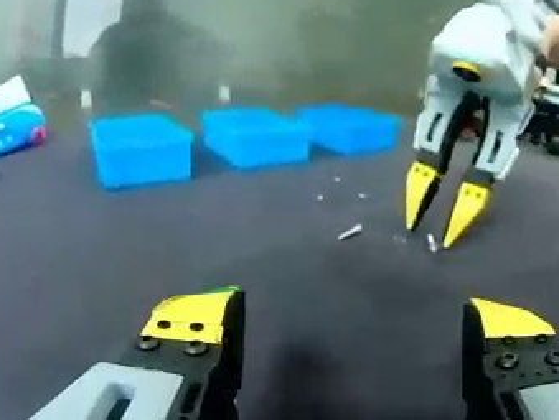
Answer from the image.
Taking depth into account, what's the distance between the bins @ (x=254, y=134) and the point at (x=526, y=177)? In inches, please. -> The distance of the bins @ (x=254, y=134) from the point at (x=526, y=177) is about 16.6in.
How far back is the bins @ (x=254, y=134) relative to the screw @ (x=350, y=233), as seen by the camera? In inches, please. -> The difference in camera distance, the bins @ (x=254, y=134) minus the screw @ (x=350, y=233), is 5.7in.
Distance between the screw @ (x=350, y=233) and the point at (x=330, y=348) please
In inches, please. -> distance from the screw @ (x=350, y=233) to the point at (x=330, y=348) is roughly 5.3in
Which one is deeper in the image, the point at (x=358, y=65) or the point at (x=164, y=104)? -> Looking at the point at (x=164, y=104) and the point at (x=358, y=65), the one further back is the point at (x=358, y=65).
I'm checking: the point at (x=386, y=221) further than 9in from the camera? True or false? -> true
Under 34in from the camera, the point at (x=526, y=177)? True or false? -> true
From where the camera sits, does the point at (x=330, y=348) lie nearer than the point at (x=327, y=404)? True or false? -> false
